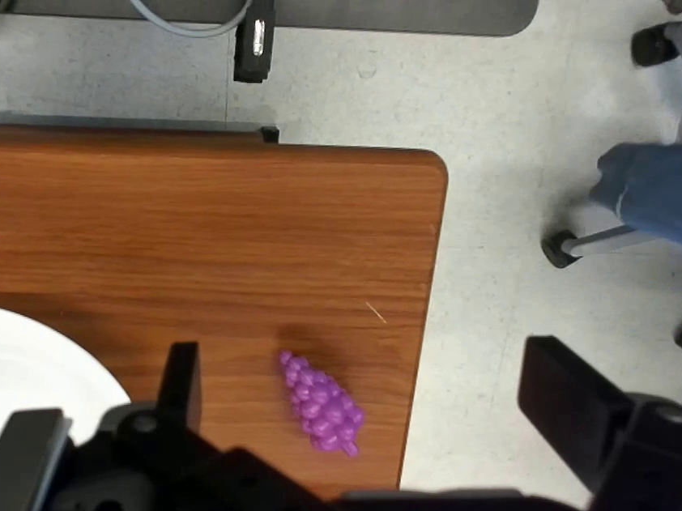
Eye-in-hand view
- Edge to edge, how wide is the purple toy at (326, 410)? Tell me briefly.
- The width across the purple toy at (326, 410) works out to 3.6 centimetres.
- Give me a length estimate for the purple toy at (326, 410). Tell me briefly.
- The physical length of the purple toy at (326, 410) comes to roughly 8.3 centimetres.
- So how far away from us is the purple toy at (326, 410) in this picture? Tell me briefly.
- From the lens, the purple toy at (326, 410) is about 38.6 centimetres away.
